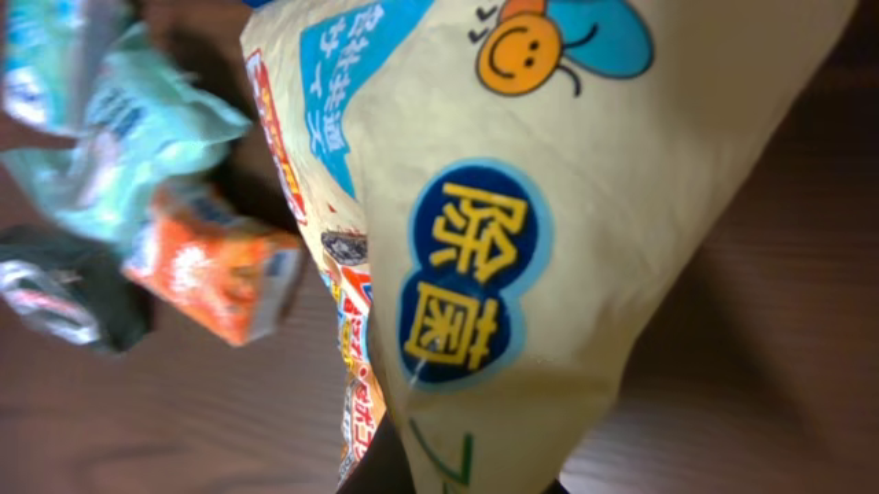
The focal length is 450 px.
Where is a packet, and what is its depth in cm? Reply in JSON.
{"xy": [214, 261], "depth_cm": 18.7}
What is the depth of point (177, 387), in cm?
25.3
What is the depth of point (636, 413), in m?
0.175
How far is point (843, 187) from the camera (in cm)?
14.6
